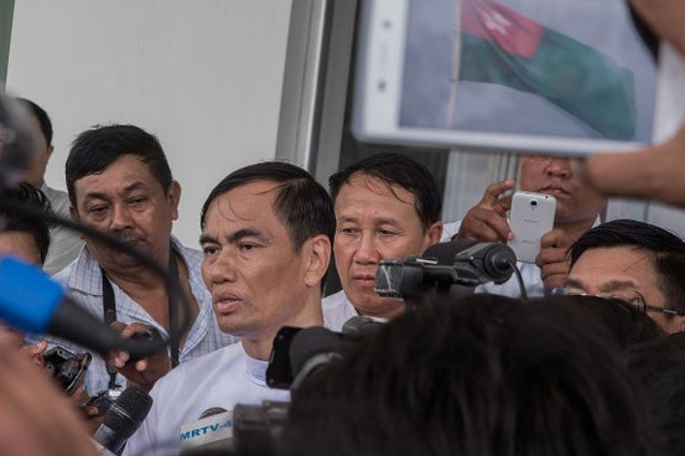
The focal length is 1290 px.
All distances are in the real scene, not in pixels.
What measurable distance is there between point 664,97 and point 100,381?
332 centimetres

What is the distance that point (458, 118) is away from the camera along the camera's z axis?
3.07 feet

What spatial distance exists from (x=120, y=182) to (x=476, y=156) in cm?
166

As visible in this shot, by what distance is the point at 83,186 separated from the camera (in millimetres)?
4455

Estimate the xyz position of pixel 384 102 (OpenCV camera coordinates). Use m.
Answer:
(0.03, -0.09, 0.95)

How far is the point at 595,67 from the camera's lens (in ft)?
3.12

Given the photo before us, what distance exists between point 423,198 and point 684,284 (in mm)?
1034

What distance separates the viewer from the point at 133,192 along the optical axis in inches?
176

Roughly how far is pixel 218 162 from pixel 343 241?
6.15ft

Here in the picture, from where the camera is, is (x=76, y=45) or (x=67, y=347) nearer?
(x=67, y=347)

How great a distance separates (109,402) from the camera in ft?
10.2

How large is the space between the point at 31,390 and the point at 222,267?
3118 mm

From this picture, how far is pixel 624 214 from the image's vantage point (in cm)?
499

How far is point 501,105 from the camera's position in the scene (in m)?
0.94

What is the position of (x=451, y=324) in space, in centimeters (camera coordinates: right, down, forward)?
(9, 8, 104)

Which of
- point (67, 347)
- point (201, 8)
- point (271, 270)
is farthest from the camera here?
point (201, 8)

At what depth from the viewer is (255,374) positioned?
3.47 metres

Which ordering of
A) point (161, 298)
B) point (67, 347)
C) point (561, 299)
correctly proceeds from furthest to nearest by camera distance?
1. point (161, 298)
2. point (67, 347)
3. point (561, 299)

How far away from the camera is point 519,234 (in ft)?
12.3

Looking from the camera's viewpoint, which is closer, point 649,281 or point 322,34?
point 649,281

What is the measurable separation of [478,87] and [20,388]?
463 millimetres

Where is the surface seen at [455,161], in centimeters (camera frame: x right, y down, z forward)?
(48, -28, 547)

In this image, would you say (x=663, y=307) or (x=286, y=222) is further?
(x=286, y=222)
